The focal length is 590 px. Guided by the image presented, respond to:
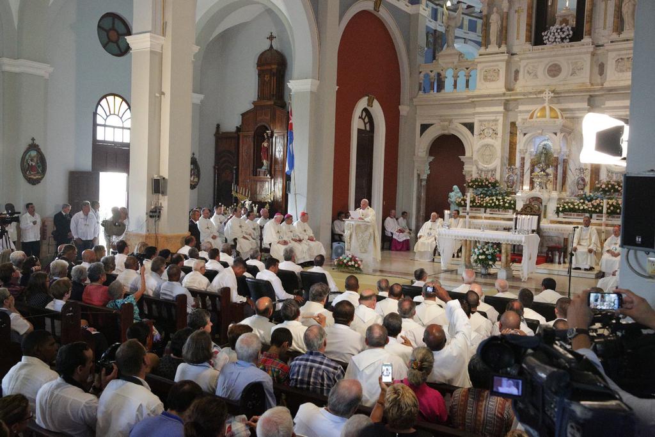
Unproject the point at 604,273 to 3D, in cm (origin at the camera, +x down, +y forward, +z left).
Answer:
(127, 1349, -637)

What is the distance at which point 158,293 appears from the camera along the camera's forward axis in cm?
719

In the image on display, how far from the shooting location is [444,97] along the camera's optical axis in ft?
61.1

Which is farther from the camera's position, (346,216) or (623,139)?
(346,216)

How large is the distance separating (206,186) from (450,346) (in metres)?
15.5

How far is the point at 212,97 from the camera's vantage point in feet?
63.3

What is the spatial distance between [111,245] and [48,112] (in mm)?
4305

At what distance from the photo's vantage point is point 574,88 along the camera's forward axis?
1633 cm

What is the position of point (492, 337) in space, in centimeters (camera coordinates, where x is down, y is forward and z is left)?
(41, 203, -57)

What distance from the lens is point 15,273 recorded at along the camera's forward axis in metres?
6.88

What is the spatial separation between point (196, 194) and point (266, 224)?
18.7ft

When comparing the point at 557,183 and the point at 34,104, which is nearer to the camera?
the point at 34,104

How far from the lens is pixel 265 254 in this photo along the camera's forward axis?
14164 mm

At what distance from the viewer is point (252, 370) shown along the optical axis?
3879 millimetres

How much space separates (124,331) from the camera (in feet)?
17.9

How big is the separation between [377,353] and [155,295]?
3911 millimetres

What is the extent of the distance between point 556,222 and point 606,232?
1.42 meters

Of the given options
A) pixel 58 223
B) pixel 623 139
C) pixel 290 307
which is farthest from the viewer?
pixel 58 223

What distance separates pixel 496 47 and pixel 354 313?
14409 mm

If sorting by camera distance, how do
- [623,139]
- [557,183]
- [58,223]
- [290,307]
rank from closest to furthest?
[623,139], [290,307], [58,223], [557,183]

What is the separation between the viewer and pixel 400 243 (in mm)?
18359

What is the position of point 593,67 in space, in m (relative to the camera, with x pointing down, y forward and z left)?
(-4.20, 16.34, -7.43)

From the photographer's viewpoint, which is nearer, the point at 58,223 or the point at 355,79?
the point at 58,223
